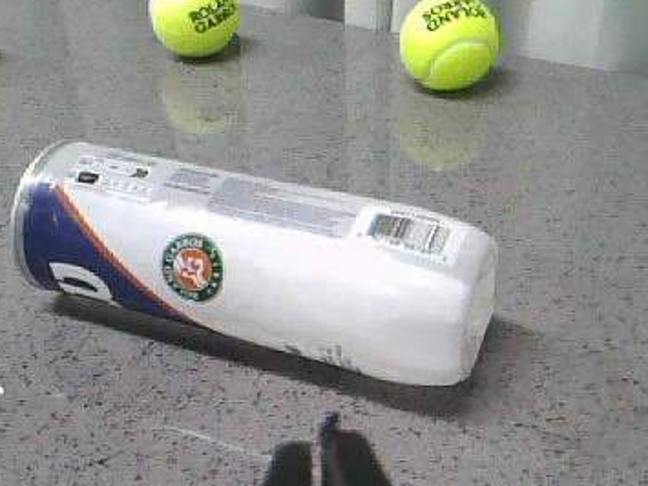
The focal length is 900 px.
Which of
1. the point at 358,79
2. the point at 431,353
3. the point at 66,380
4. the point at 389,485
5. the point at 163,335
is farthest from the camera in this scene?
the point at 358,79

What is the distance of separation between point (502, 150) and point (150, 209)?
10.49 inches

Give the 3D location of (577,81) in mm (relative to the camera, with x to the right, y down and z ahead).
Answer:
(182, -116, 653)

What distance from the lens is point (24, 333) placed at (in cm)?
41.8

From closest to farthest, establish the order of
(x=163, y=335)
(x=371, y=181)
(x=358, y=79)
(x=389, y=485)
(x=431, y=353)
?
(x=389, y=485), (x=431, y=353), (x=163, y=335), (x=371, y=181), (x=358, y=79)

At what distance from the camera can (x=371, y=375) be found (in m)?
0.367

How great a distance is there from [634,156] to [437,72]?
141mm

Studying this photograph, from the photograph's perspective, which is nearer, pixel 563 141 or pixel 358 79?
pixel 563 141

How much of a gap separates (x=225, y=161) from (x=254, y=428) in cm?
23.1

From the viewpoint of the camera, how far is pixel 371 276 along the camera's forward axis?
34.7 centimetres

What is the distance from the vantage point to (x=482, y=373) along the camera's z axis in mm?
393

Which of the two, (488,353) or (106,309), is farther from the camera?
(106,309)

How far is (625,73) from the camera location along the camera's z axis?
2.172 feet

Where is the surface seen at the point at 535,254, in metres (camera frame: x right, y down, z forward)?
(0.110, 0.006, 0.469)

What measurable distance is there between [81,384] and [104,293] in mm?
41

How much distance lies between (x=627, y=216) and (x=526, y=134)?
0.107 m

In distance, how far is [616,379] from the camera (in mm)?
390

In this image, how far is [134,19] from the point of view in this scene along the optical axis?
0.765m

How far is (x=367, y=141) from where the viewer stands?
57.9cm

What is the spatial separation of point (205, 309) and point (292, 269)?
4.7cm

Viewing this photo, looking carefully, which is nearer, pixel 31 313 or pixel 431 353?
pixel 431 353

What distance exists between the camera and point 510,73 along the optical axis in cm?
66.6

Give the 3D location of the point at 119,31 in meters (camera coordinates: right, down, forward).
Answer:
(-0.168, -0.173, 0.740)
